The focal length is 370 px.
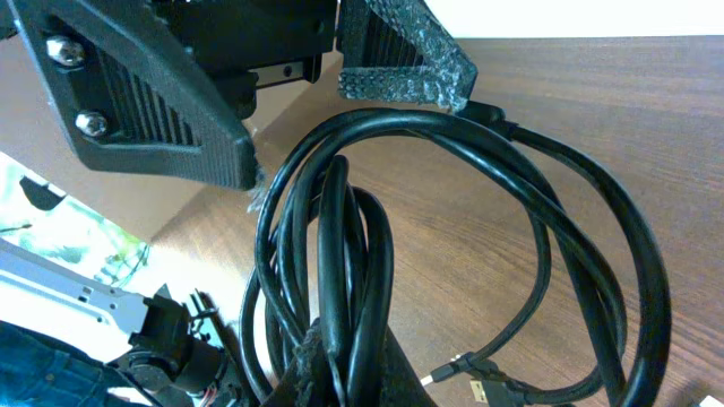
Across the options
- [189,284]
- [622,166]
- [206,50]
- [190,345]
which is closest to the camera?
[206,50]

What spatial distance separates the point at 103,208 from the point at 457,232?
2.708 feet

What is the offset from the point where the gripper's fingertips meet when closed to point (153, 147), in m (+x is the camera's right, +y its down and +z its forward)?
(-0.056, -0.050, 0.005)

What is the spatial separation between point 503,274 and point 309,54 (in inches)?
13.40

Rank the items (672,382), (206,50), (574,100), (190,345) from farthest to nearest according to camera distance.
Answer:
(574,100) > (190,345) > (672,382) > (206,50)

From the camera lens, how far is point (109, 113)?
106 mm

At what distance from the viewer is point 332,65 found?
3.505ft

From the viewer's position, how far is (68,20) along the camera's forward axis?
0.280 feet

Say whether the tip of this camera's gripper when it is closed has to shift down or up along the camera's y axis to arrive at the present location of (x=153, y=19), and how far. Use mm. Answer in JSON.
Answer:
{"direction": "up", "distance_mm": 78}

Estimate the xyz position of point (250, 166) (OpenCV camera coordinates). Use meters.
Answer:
(-0.024, -0.008, 0.082)

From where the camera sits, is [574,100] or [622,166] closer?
[622,166]

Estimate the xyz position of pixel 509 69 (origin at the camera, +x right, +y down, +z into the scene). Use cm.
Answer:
(26.8, -23.7, 64.9)

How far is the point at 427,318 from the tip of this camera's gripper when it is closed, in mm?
359

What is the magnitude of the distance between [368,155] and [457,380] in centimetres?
43.0

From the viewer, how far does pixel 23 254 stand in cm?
34.4

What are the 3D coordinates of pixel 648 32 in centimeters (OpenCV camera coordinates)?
(42.6, -25.1, 53.4)

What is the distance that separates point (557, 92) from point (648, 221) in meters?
0.26

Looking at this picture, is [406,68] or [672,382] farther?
[672,382]

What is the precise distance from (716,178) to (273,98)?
903 millimetres

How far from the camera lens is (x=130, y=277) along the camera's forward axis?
2.21 meters

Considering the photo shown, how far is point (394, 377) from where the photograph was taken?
64 millimetres

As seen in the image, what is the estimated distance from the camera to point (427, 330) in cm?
42.0

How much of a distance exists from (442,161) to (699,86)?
12.74 inches

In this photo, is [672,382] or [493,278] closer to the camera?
[672,382]

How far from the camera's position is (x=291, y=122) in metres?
0.96

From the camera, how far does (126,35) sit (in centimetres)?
8.1

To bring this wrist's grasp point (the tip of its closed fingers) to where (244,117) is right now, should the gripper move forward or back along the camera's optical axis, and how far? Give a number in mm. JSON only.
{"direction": "forward", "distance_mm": 70}
